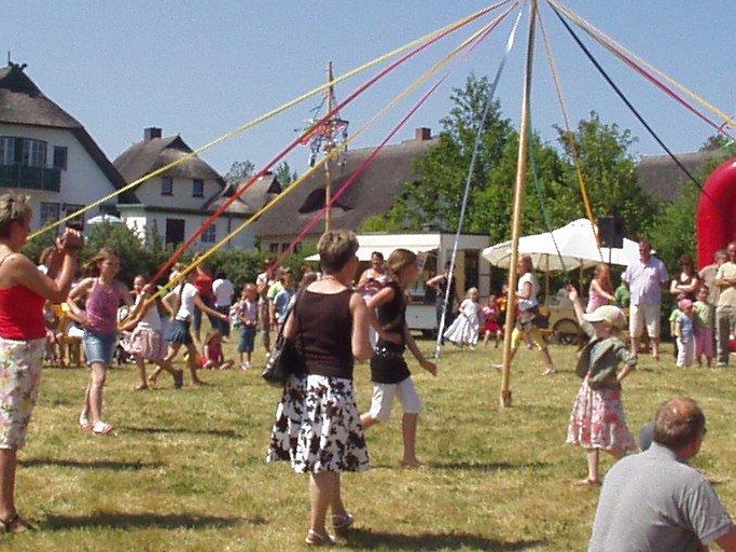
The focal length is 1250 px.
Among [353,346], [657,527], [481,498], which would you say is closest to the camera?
[657,527]

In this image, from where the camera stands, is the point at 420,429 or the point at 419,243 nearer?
the point at 420,429

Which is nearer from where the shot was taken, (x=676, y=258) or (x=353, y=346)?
(x=353, y=346)

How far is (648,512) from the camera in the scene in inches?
161

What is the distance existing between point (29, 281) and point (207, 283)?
1186 cm

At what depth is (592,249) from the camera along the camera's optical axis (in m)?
24.4

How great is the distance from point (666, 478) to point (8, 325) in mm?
3893

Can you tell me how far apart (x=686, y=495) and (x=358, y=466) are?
264 centimetres

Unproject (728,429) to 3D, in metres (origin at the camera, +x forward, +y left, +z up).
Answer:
(10.90, -3.12, -1.33)

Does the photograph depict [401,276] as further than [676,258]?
No

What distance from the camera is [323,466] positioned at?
6.39m

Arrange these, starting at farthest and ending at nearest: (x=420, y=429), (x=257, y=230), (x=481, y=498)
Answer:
(x=257, y=230) → (x=420, y=429) → (x=481, y=498)

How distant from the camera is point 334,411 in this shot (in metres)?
6.41

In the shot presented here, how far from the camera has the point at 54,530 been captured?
6.91 meters

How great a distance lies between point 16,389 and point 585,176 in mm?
35774

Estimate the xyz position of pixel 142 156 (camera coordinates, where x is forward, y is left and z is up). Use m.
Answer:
(66.66, 12.07, 6.38)

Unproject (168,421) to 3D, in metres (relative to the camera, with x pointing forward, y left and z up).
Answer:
(11.60, 1.85, -1.34)

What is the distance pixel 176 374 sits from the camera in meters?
14.7

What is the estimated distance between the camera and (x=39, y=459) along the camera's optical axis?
9.26 meters

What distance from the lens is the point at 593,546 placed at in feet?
14.0

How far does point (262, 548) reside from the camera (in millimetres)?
6629

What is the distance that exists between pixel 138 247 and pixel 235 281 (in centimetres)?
637

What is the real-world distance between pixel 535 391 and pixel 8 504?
814cm
